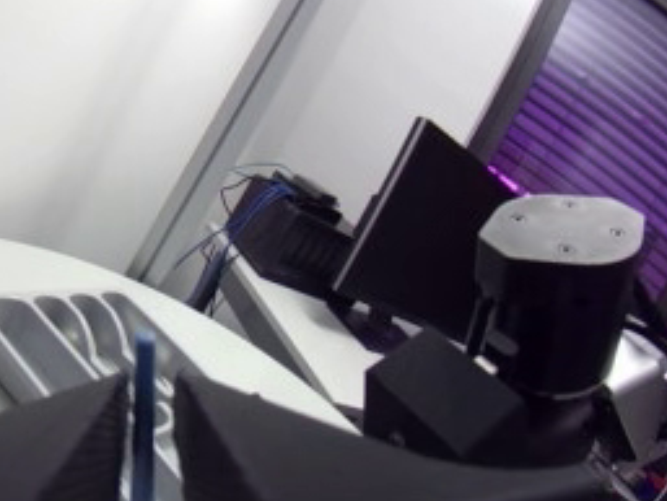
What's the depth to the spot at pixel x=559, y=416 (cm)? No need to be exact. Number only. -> 21
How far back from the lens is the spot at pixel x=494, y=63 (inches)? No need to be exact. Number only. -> 86
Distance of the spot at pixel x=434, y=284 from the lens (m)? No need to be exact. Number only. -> 1.52
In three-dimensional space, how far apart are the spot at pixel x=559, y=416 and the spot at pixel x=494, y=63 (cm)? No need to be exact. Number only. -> 220
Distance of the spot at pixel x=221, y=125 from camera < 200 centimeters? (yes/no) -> yes
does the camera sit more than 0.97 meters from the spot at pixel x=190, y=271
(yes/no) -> yes
